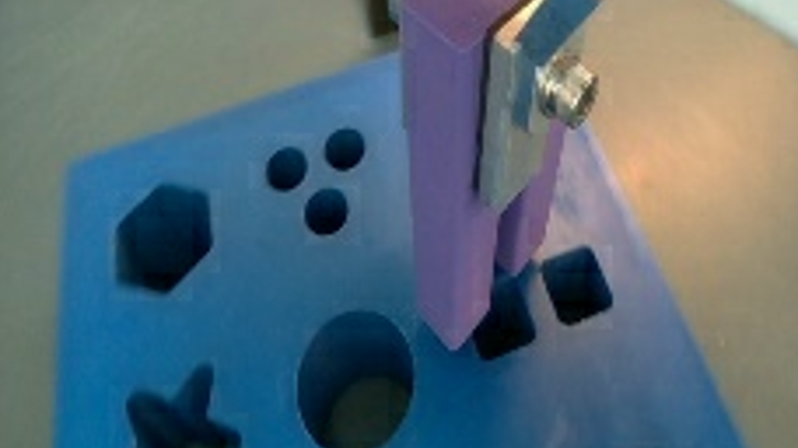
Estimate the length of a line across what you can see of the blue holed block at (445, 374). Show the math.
Physical span ≈ 23.8 cm
Edges: (61, 374), (705, 374)
Span in pixels = 705 − 61 = 644 px
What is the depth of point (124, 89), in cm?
33.2
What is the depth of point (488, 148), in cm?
13.5
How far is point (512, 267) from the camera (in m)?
0.200
